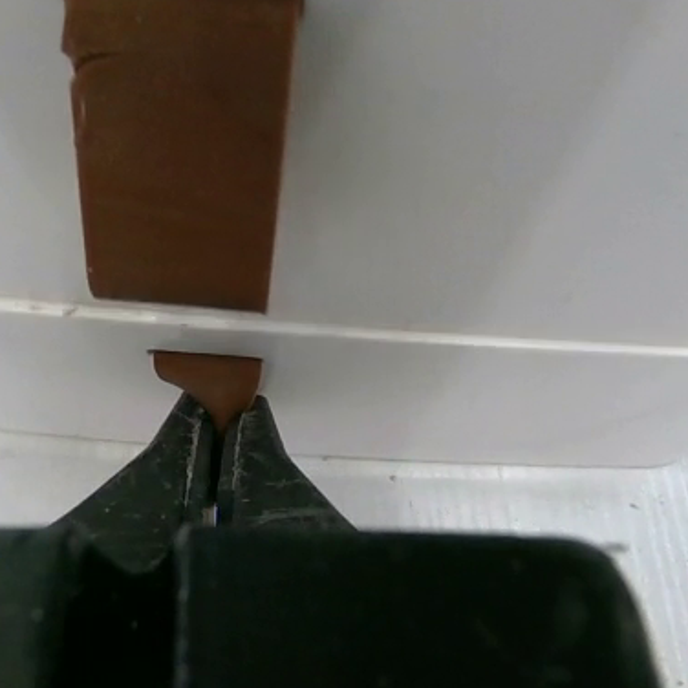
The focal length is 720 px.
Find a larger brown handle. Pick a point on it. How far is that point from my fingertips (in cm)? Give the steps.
Where the fingertips would meet: pixel (229, 411), depth ≈ 14.9 cm
Larger brown handle: pixel (178, 143), depth ≈ 7.5 cm
Forward = object depth − fingertip depth = 7.5 − 14.9 = -7.4 cm
Right of the fingertips ≈ -0.3 cm
Down from the fingertips ≈ -3.6 cm
Total distance = √(forward² + right² + down²) = √((-7.4)² + (-0.3)² + (-3.6)²) = 8.2 cm
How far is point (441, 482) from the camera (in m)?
0.180
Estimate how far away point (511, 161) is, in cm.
8.4
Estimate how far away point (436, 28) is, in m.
0.069
